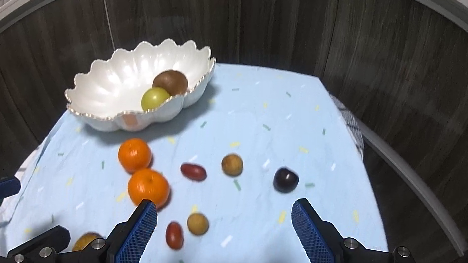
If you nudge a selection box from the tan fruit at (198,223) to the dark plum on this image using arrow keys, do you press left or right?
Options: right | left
right
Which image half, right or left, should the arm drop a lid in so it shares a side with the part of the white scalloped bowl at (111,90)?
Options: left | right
left
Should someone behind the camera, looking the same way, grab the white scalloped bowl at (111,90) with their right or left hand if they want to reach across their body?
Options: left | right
right
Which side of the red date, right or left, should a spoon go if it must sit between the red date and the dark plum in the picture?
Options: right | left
right
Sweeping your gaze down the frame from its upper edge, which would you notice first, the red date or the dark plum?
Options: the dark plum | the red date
the dark plum
